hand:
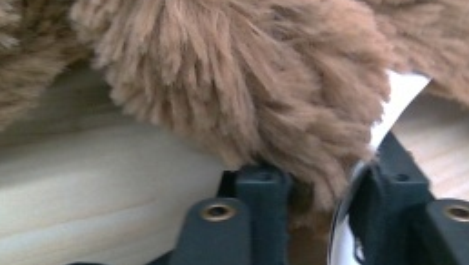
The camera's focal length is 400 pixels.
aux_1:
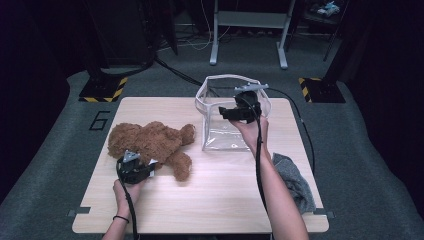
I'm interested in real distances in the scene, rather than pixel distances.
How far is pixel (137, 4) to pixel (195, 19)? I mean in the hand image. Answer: ~1.3cm.
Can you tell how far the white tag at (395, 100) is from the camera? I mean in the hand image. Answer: ~9.2cm.
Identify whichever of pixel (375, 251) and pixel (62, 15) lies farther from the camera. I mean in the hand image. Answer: Pixel (62, 15).
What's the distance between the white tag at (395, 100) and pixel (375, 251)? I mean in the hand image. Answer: ~3.7cm.
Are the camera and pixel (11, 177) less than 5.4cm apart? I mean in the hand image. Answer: No.
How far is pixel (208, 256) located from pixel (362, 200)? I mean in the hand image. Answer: ~3.9cm.
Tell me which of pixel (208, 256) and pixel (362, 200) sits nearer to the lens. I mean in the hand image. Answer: Pixel (208, 256).
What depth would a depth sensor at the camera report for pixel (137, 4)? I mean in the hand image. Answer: ~8.5cm.
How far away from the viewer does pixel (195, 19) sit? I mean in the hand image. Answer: ~8.3cm.
